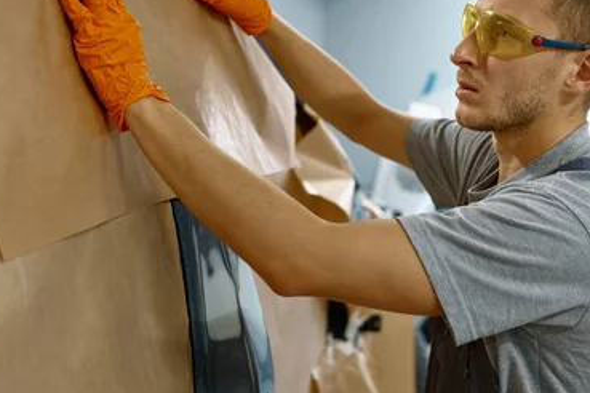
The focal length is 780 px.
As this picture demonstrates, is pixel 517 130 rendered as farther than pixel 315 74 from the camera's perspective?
No

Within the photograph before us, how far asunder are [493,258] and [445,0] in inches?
134

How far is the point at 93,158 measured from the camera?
0.80 meters

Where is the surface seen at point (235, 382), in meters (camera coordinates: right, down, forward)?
(-0.07, 0.23, 0.97)

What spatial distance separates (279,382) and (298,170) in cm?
40

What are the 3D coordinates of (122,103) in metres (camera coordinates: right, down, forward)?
(-0.18, -0.10, 0.82)

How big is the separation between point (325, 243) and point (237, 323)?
17 cm

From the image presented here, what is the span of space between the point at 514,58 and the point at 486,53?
40 millimetres

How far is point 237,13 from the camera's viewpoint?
1.24 m

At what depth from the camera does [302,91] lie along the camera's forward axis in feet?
4.90

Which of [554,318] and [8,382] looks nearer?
[8,382]

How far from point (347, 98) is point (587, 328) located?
0.66 metres

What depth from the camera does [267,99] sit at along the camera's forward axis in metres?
1.30

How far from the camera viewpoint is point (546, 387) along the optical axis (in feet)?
3.59

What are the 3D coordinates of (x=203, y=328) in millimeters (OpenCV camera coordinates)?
(-108, 156, 938)

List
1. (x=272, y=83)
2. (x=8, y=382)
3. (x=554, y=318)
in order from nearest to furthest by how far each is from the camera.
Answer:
(x=8, y=382) < (x=554, y=318) < (x=272, y=83)

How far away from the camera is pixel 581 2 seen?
1122mm

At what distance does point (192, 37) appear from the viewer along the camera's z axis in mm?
1083

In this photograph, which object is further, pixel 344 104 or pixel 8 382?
pixel 344 104

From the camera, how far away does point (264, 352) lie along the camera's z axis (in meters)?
1.05

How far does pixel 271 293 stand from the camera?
46.0 inches

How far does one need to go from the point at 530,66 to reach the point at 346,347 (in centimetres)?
68

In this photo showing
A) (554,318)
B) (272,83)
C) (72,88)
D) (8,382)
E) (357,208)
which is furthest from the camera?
(357,208)
